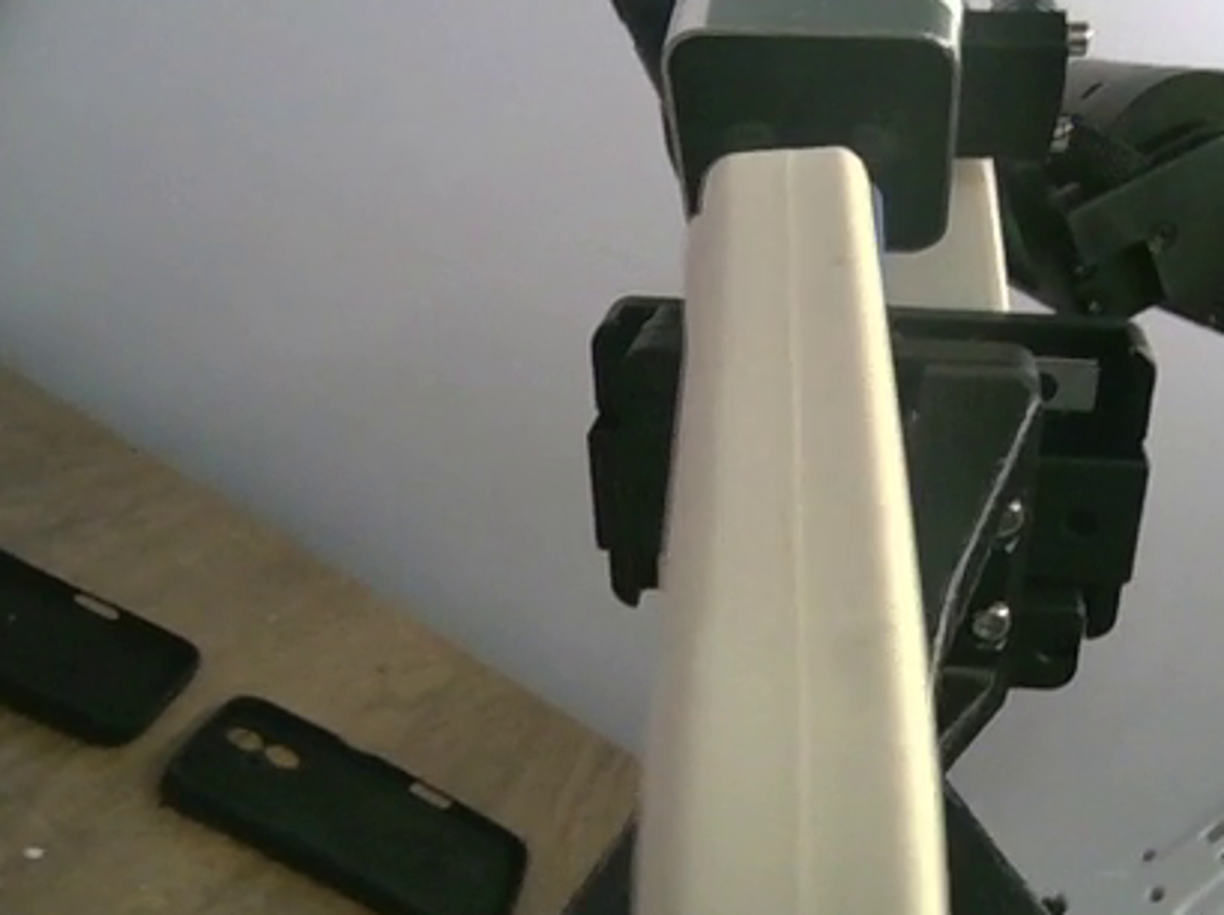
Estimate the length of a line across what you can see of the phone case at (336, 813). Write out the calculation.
Real size ≈ 15.1 cm
Endpoints: (191, 739), (513, 904)
Size in the image = √((513 - 191)² + (904 - 739)²) = 362 px
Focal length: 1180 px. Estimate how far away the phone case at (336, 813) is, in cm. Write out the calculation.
Distance = focal length × real size / size in the image = 1180 × 15.1 / 362 = 49.2 cm
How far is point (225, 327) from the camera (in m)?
0.73
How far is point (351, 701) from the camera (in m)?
0.58
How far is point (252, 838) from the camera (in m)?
0.46
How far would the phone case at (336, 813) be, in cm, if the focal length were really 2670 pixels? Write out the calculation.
Distance = focal length × real size / size in the image = 2670 × 15.1 / 362 = 111.4 cm
